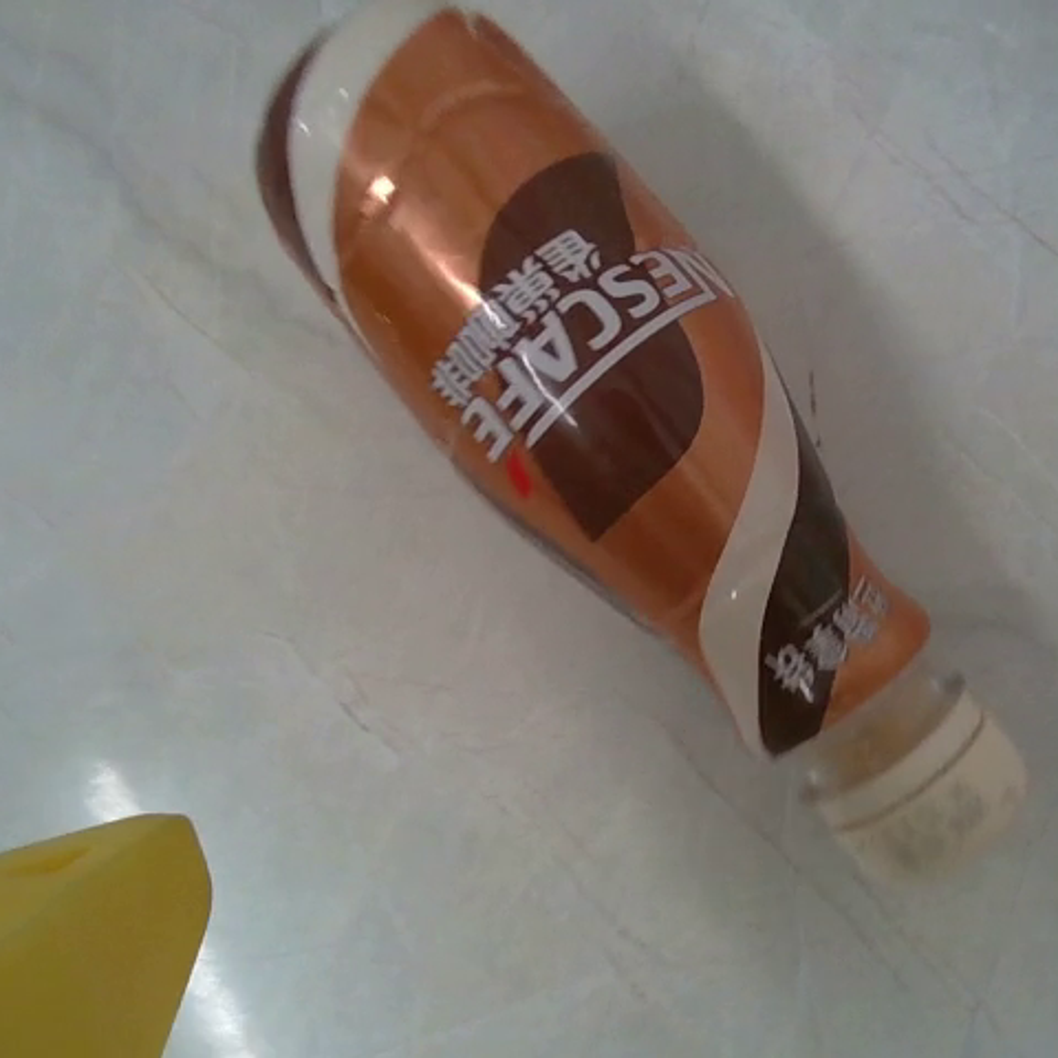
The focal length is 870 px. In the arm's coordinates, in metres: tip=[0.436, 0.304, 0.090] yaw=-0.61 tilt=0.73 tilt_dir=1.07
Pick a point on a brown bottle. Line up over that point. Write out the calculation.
Brown bottle: at (589, 369)
Spot straight below the gripper: (668, 821)
Error right in the picture ≈ -0.007 m
Error up in the picture ≈ 0.064 m
Picture right, in the arm's axes = (cos(yaw), sin(yaw)) = (cos(-0.61), sin(-0.61)) = (0.820, -0.573)
Picture up, in the arm's axes = (-sin(yaw), cos(yaw)) = (0.573, 0.820)
Move = error right · picture right + error up · picture up = -0.007 · (0.820, -0.573) + 0.064 · (0.573, 0.820) = (0.031, 0.056) m
Target = tip + move = (0.436, 0.304) + (0.031, 0.056) = (0.467, 0.360) m
Distance to move = √(0.031² + 0.056²) = 0.064 m
Lined up already (within 0.02 m)? 0.064 ≥ 0.02, so no
